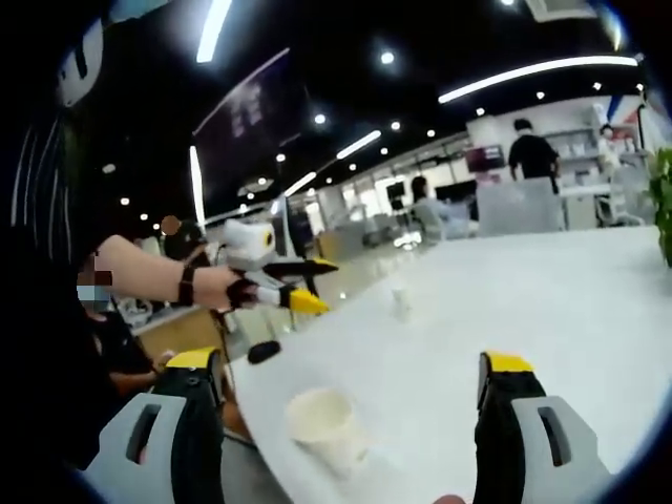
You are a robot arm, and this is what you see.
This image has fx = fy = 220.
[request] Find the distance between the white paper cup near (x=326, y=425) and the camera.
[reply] Looks like 163 mm.
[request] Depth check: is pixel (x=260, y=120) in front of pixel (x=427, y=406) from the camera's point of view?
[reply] nope
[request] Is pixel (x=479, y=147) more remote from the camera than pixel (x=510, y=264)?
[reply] yep
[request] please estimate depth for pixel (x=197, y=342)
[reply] It's about 1428 mm away.
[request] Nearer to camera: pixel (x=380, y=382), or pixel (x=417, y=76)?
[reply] That would be pixel (x=380, y=382).
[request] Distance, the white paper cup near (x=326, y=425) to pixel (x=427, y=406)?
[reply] Looks like 163 mm.
